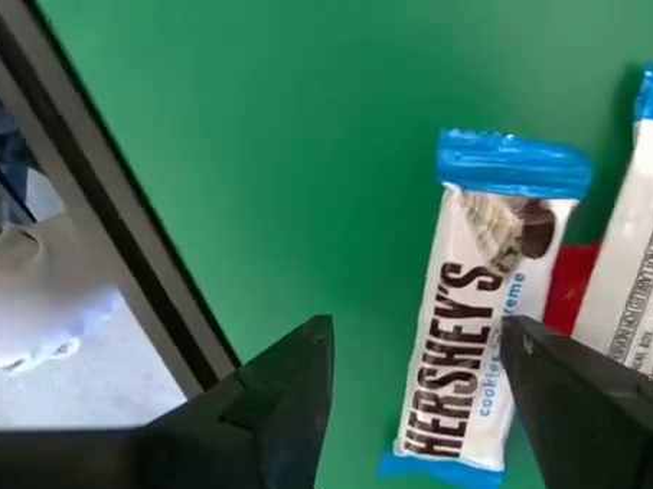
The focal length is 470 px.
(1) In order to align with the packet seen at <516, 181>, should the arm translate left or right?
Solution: Right
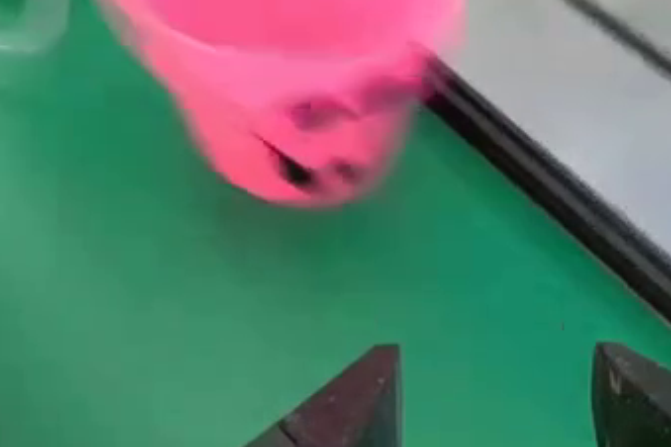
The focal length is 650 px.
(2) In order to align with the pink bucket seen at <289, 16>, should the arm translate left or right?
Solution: Left
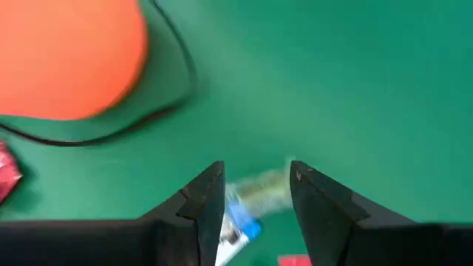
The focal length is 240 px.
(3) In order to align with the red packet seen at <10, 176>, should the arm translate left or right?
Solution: Left
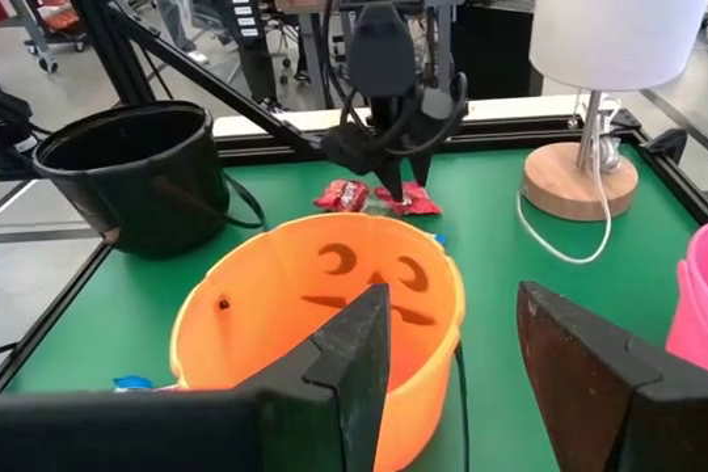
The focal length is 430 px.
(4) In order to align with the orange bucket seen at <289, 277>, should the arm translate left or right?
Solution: Left
